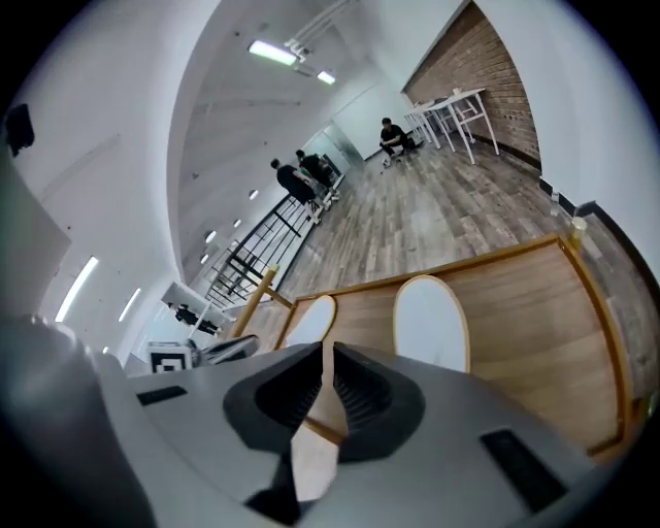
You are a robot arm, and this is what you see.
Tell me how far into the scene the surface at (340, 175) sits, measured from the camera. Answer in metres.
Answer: 5.39m.
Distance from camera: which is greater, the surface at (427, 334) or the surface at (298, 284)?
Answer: The surface at (298, 284).
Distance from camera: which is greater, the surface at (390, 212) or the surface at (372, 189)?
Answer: The surface at (372, 189).
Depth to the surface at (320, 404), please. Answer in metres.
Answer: 0.22m.
